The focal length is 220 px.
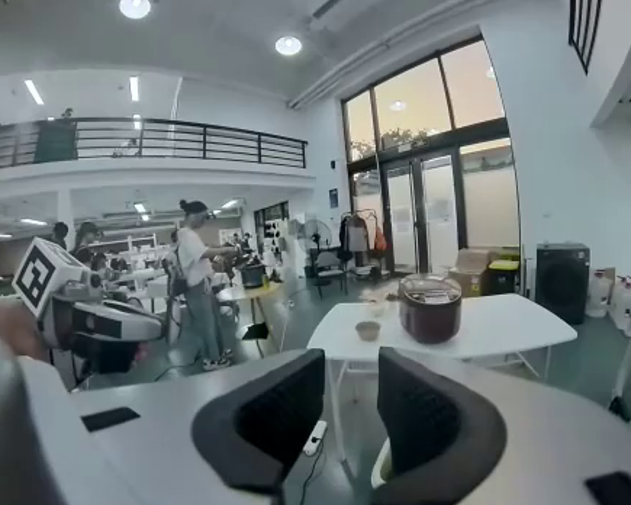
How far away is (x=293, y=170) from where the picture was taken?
5.341 meters

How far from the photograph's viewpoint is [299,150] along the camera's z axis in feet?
18.447

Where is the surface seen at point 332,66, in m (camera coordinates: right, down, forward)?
(0.250, -4.326, 4.130)

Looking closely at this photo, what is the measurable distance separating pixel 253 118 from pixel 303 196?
243.2 centimetres

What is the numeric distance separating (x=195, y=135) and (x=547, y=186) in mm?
6322

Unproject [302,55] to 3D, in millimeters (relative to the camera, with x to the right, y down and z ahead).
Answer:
(-489, -4634, 4151)

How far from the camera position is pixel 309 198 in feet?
19.235

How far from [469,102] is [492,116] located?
50.9 cm

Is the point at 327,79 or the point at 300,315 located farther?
the point at 327,79

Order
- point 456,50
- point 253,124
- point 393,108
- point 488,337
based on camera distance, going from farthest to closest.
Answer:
1. point 253,124
2. point 393,108
3. point 456,50
4. point 488,337

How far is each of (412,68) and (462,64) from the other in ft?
3.491

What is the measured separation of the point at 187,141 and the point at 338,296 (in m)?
4.307

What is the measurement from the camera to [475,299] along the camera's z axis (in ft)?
3.629

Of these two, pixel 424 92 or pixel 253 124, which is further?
pixel 253 124

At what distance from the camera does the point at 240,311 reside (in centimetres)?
366.3

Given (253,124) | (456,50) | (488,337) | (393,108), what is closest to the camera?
(488,337)

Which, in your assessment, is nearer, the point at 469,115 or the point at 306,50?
the point at 469,115

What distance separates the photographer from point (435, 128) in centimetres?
326.2

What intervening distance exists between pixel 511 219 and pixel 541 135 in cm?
135.3

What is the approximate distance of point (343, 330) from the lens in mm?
1031

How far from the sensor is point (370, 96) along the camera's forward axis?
422.0 cm

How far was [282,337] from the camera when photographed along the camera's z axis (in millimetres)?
2654

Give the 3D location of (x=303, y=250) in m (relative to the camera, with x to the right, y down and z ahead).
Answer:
(-0.306, -0.055, 5.724)
